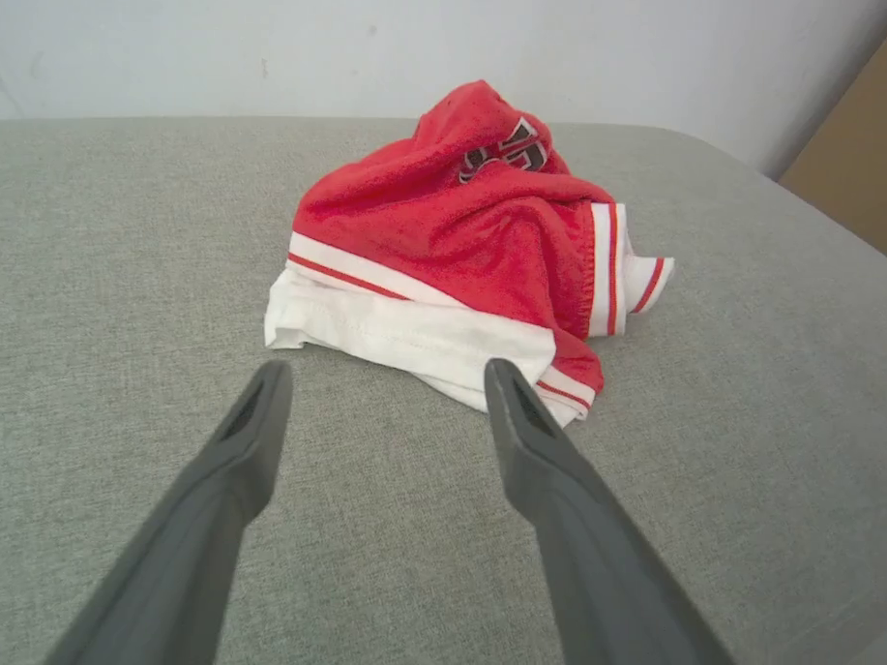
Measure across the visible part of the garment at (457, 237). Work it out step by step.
Physical size ~ 18.2 cm
Opposite edges: (307, 193), (657, 297)
Size in pixels = sqrt((657 - 307)**2 + (297 - 193)**2) = 365 px
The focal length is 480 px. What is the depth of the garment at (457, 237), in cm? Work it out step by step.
Depth = focal length * physical size / size in pixels = 480 * 18.2 / 365 = 23.9 cm
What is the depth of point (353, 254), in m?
0.230
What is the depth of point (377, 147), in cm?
38.9
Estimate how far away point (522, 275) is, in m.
0.223
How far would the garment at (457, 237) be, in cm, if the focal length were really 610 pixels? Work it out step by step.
Depth = focal length * physical size / size in pixels = 610 * 18.2 / 365 = 30.4 cm
